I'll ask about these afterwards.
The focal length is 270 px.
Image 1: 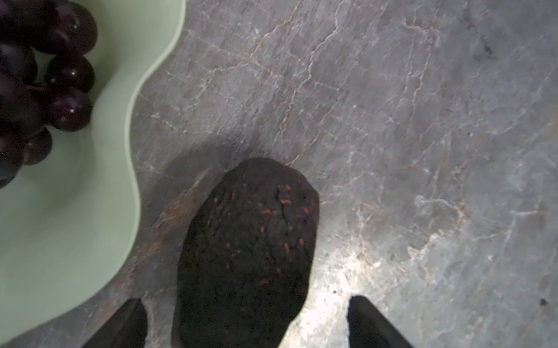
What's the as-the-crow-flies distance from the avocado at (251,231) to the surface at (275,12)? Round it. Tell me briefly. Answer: Approximately 11 centimeters.
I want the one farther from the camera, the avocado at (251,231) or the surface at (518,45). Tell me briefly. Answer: My answer is the surface at (518,45).
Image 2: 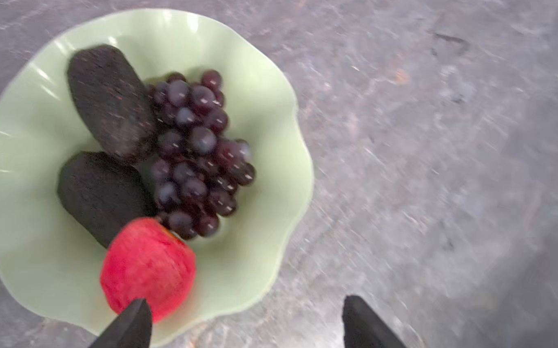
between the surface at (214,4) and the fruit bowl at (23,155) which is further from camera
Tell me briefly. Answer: The surface at (214,4).
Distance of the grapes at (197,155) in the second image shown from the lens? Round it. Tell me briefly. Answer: 19 centimeters or so.
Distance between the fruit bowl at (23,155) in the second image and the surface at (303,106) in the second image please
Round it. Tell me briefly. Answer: I get 24 centimeters.
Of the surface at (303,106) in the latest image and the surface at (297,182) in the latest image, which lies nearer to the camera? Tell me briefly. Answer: The surface at (297,182) in the latest image sits closer.
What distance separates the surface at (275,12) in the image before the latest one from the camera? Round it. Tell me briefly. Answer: Estimated at 14 centimeters.
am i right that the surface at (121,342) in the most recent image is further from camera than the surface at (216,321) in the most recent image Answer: no
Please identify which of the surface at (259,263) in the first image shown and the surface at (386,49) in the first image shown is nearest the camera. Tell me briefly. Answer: That's the surface at (259,263) in the first image shown.
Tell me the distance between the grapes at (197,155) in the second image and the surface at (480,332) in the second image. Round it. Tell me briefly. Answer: Roughly 28 centimeters in a straight line.
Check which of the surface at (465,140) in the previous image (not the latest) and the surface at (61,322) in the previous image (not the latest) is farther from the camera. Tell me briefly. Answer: The surface at (465,140) in the previous image (not the latest) sits farther back.
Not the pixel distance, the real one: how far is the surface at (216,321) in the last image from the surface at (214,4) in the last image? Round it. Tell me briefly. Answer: approx 29 centimeters
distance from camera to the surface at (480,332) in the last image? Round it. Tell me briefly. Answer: Around 27 centimeters.
